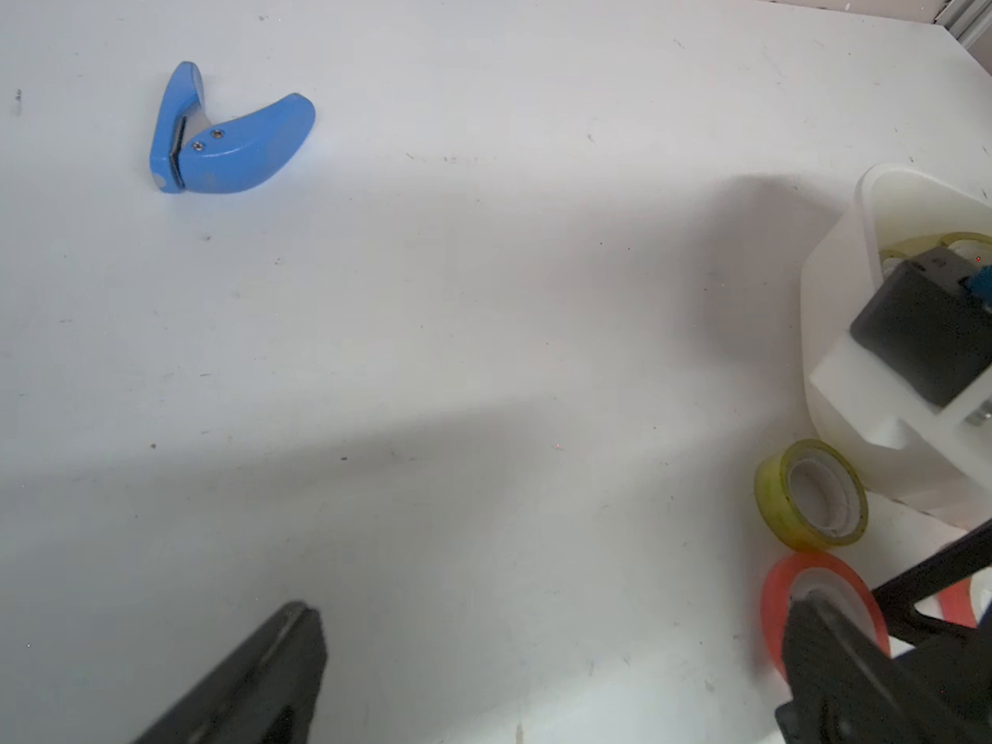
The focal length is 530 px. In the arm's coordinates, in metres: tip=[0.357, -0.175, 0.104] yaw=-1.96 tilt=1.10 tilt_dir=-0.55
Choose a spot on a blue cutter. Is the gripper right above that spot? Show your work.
Blue cutter: pixel (204, 158)
Where the gripper would land: (470, 660)
Gap right in the image ≈ -0.124 m
Gap up in the image ≈ 0.155 m
Image right, in the arm's axes = (cos(yaw), sin(yaw)) = (cos(-1.96), sin(-1.96)) = (-0.379, -0.925)
Image up, in the arm's axes = (-sin(yaw), cos(yaw)) = (0.925, -0.379)
Move = gap right * image right + gap up * image up = -0.124 * (-0.379, -0.925) + 0.155 * (0.925, -0.379) = (0.190, 0.056) m
Goal = tip + move = (0.357, -0.175) + (0.190, 0.056) = (0.547, -0.119) m
Length of the move = sqrt(0.190^2 + 0.056^2) = 0.198 m
Lined up (within 0.02 m)? 0.198 >= 0.02, so no
